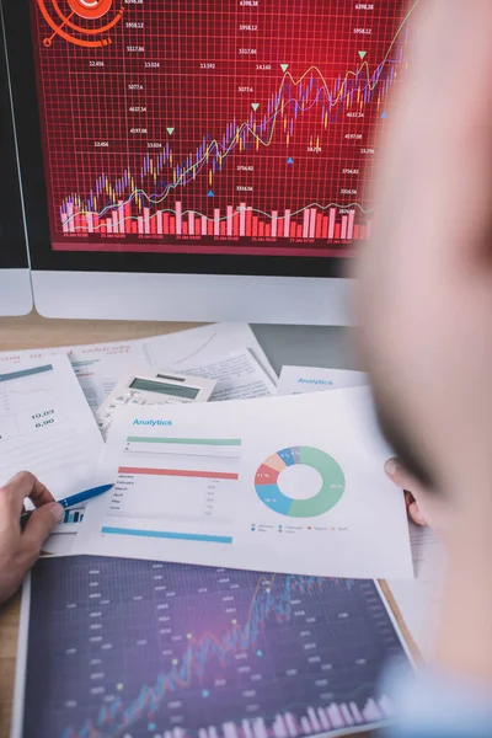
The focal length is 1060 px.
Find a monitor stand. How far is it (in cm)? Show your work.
Location: (306, 346)
Endpoints: (258, 340), (353, 352)
Apparent size = √((353 − 258)² + (352 − 340)²) = 96 px
True size ≈ 11.8 cm
Depth = focal length × true size ÷ apparent size = 1060 × 11.8 ÷ 96 = 130.3 cm
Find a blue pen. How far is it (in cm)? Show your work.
Location: (71, 501)
Endpoints: (21, 520), (113, 485)
Apparent size = √((113 − 21)² + (520 − 485)²) = 98 px
True size ≈ 9.4 cm
Depth = focal length × true size ÷ apparent size = 1060 × 9.4 ÷ 98 = 101.7 cm
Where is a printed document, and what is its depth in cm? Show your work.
Location: (251, 488)
Endpoints: (103, 476), (401, 496)
Apparent size = √((401 − 103)² + (496 − 476)²) = 299 px
True size ≈ 28.7 cm
Depth = focal length × true size ÷ apparent size = 1060 × 28.7 ÷ 299 = 101.7 cm
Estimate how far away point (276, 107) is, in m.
1.16
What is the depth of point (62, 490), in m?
1.03
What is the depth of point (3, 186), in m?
1.19
